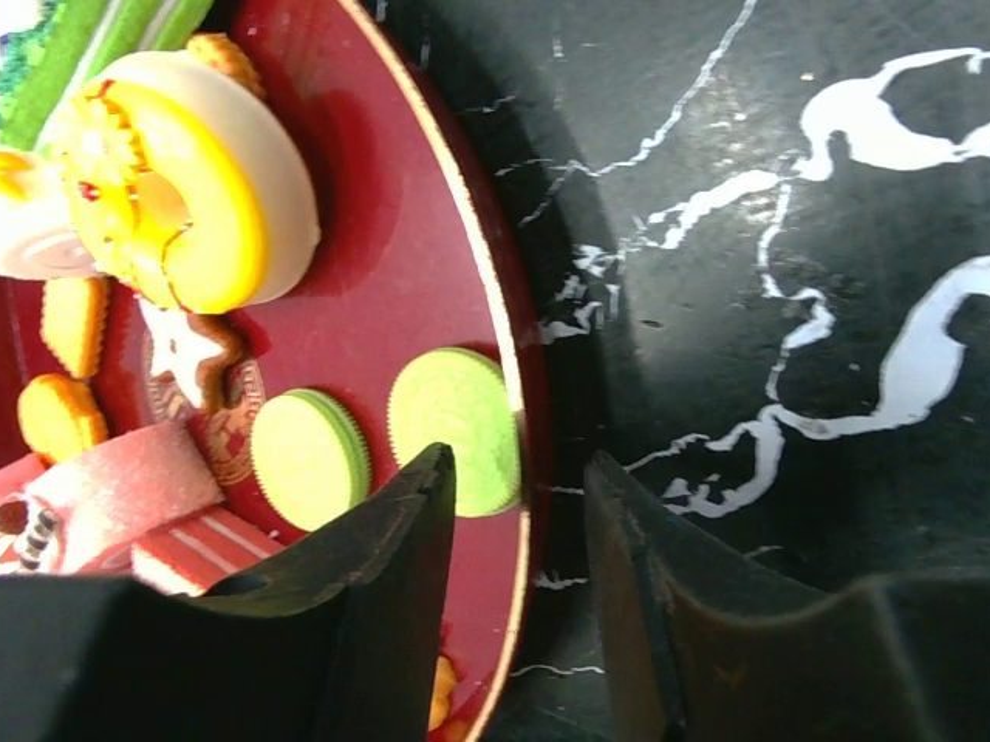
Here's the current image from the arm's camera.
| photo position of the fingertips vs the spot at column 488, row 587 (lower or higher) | higher |
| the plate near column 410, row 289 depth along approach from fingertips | 5.0 cm |
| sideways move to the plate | left by 2.9 cm |
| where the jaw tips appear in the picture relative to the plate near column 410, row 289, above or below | below |
